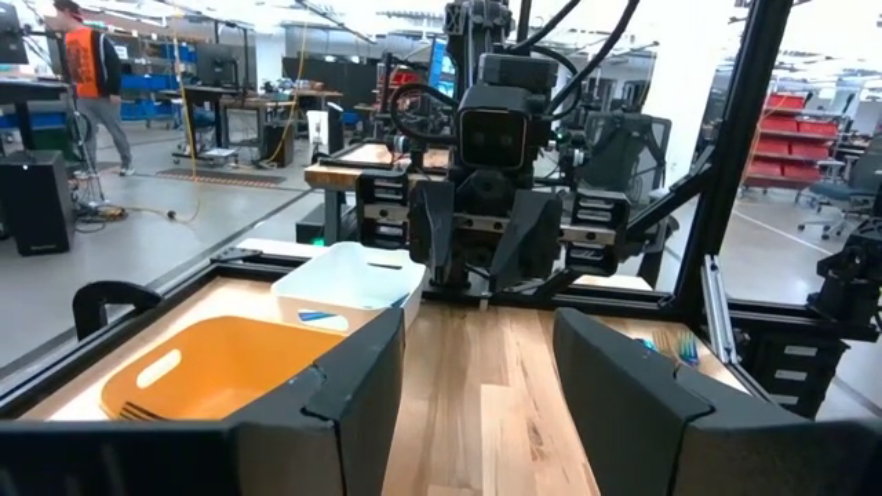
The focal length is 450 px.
I need to line up with the orange bin seen at (234, 356). How far sideways? Use cm.
21.5 centimeters left
Up or down in my own frame, to aim at the orange bin seen at (234, 356)?
Down
how far is the orange bin seen at (234, 356) in front of gripper along the direction its pointing
Use cm.
Roughly 27.6 centimeters
